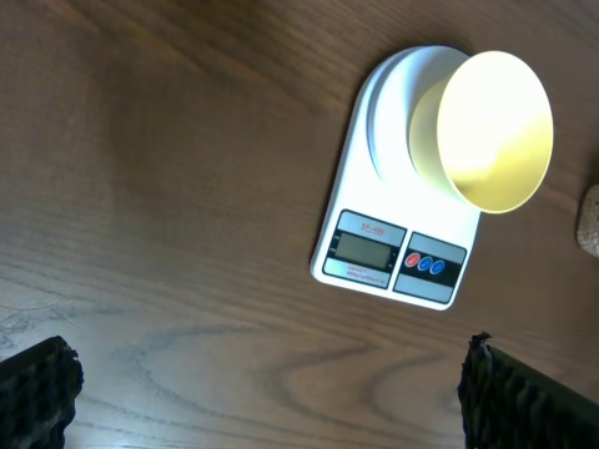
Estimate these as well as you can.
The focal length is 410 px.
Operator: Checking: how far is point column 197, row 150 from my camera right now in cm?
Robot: 29.9cm
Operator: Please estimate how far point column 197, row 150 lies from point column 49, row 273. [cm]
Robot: 13.3cm
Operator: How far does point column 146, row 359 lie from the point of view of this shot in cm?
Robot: 29.0cm
